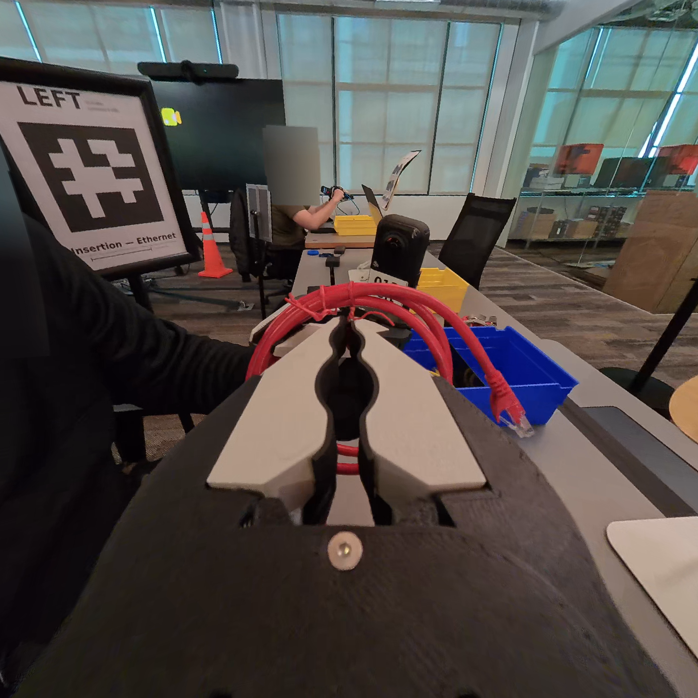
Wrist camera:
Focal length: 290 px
1. Quick one: depth of the surface at [336, 68]? Tell me briefly.
It's 402.7 cm away.
2. What distance is there between the yellow bin at [442, 287] and the surface at [633, 185]? Tell me briefly.
I get 556.1 cm.
3. Say the depth of the stand at [260, 215]. Tell me briefly.
Depth: 177.9 cm.
4. Tell me the distance from the camera to the coil at [378, 293]. Tell me briefly.
About 14.6 cm.
5. How far does the black sleeve at [113, 359] lie from the point of view of this shot? Tell me briefly.
Depth: 33.9 cm.
6. From the camera, how far is the grey table at [566, 472]? Tell me briefly.
Maybe 44.9 cm.
7. I want to know how far the coil at [378, 293] is from the blue bin at [528, 362]. Tell me briefly.
Around 55.8 cm.
